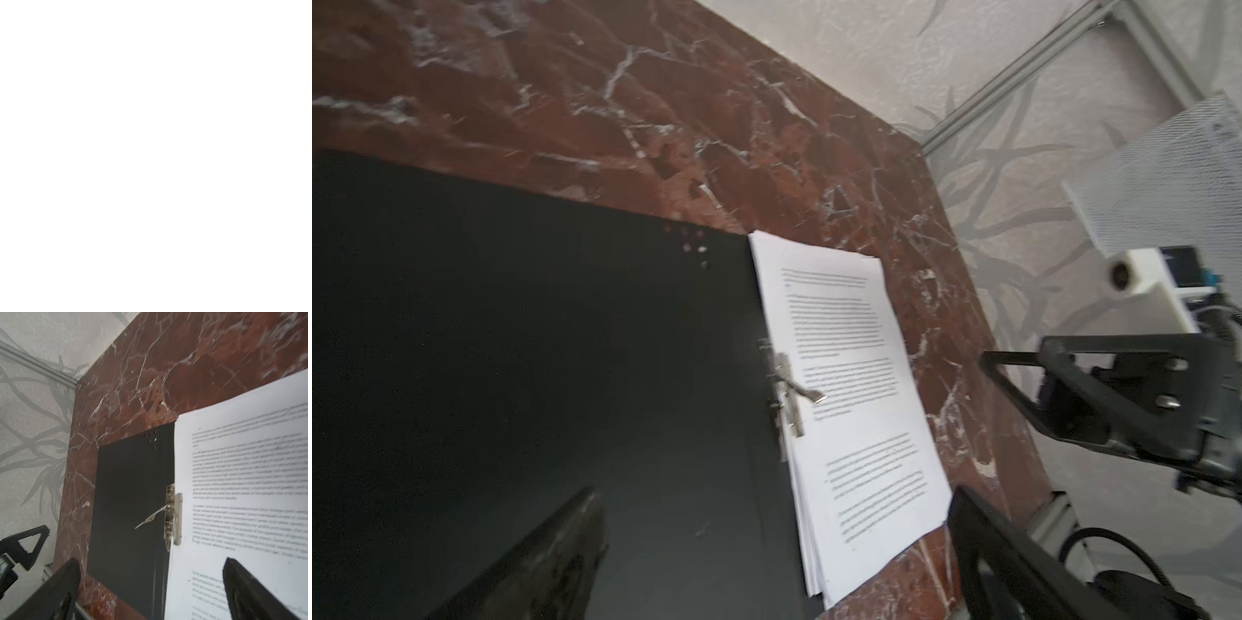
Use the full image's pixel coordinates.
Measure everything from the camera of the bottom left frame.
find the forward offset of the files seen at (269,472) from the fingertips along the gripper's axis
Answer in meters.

0.104 m

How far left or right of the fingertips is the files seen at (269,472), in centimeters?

13.3 cm to the right

